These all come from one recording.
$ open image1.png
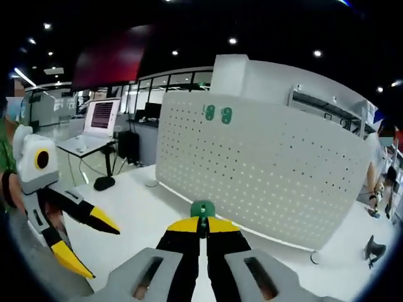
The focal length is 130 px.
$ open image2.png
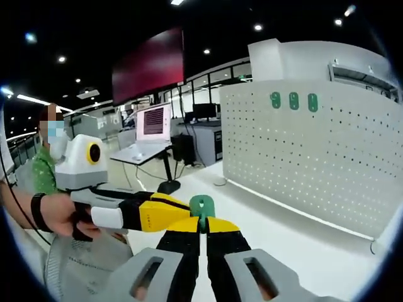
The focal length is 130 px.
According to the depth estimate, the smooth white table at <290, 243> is 8.7 inches from the camera.
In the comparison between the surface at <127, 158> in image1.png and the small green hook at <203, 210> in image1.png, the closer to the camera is the small green hook at <203, 210> in image1.png.
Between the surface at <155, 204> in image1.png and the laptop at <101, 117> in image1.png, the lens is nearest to the surface at <155, 204> in image1.png.
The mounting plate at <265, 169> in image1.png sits 12.1 inches from the camera.
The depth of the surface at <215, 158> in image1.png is 14.9 inches.
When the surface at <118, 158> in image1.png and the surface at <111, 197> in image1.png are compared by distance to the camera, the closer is the surface at <111, 197> in image1.png.
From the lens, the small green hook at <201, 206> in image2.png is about 4.9 inches away.
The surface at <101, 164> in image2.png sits 5.4 inches from the camera.
